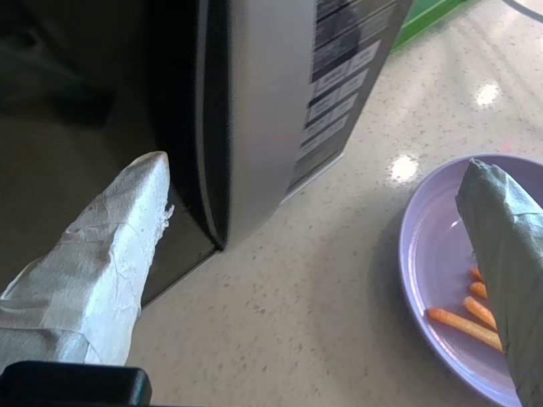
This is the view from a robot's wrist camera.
Question: in the picture how much farther away the spot at pixel (385,251) is than the spot at pixel (365,65)
Give it in millimetres.
Answer: Roughly 111 mm.

Question: Camera-to-spot at pixel (498,77) range? Give it in millimetres.
Answer: Roughly 405 mm.

Question: From where the camera sits, does the spot at pixel (257,341) lie nearer than the spot at pixel (499,200)?
Answer: No.

Question: does the spot at pixel (377,291) exceed 600 mm in distance from the camera
Answer: No.

